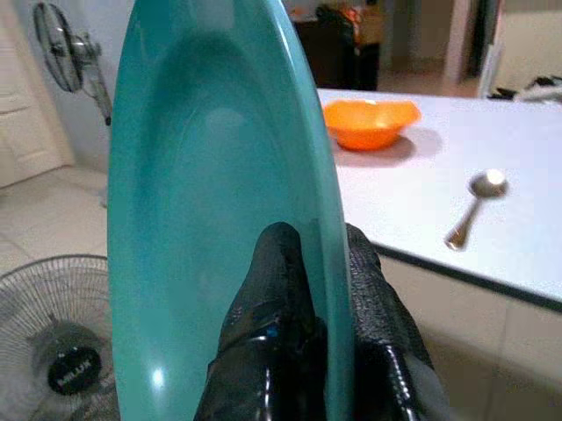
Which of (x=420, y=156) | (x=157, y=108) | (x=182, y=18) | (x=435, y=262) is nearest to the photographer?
(x=182, y=18)

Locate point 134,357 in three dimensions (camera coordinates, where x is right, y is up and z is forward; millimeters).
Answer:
(-76, -78, 184)

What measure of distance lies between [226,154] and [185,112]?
0.119 feet

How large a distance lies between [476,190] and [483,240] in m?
0.101

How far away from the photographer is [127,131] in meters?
0.173

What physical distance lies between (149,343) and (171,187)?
82 mm

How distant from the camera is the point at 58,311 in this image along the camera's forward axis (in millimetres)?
722

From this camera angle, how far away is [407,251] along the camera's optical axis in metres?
0.370

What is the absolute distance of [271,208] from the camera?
0.349 feet

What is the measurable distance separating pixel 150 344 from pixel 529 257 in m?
0.352

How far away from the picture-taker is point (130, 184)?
0.606 feet

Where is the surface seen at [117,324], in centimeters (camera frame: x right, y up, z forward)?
(-8.8, -6.3, 19.0)

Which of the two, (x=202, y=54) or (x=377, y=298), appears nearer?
(x=377, y=298)

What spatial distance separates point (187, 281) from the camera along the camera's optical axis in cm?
16.9

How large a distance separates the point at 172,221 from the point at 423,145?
0.542 m

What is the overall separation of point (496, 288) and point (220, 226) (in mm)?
299

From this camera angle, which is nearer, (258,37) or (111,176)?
(258,37)

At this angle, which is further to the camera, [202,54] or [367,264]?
[202,54]

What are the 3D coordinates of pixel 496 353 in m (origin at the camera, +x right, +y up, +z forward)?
(0.569, -0.388, 0.939)

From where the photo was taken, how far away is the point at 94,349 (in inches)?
28.45

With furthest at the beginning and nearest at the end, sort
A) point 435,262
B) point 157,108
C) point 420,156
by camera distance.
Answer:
point 420,156 → point 435,262 → point 157,108

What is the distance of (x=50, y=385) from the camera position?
0.671 metres

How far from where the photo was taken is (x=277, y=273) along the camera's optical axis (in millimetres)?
70
